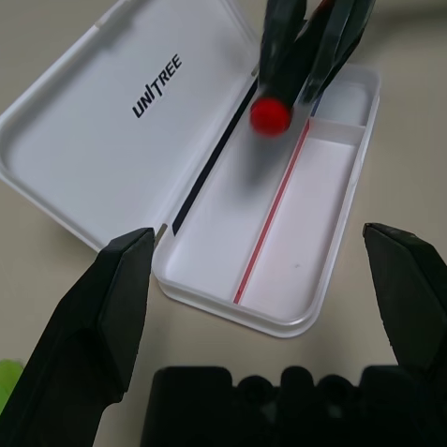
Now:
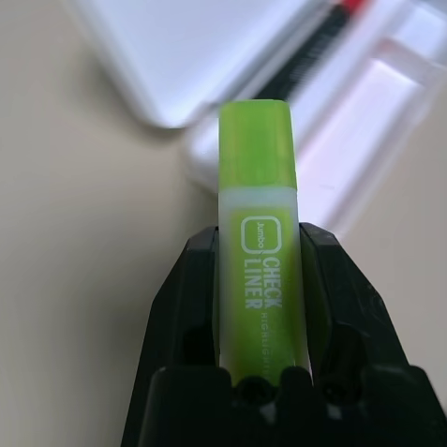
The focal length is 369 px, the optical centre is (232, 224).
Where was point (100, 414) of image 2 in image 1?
out of view
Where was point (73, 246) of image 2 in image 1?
hidden
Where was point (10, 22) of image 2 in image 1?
out of view
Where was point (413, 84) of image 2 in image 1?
[349, 147]
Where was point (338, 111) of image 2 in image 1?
[284, 194]
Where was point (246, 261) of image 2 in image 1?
hidden
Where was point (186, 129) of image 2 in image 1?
hidden
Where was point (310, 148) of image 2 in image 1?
[268, 235]
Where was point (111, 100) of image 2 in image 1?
[77, 252]
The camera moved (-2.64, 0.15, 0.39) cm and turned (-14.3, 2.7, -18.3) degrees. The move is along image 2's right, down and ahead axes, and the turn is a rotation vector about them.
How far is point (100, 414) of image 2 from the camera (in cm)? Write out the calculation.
Match in image 1: out of view, so can't triangulate
Depth ≈ 14.6 cm
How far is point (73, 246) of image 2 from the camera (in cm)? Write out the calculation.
Match in image 1: hidden, so can't triangulate
Depth ≈ 16.8 cm
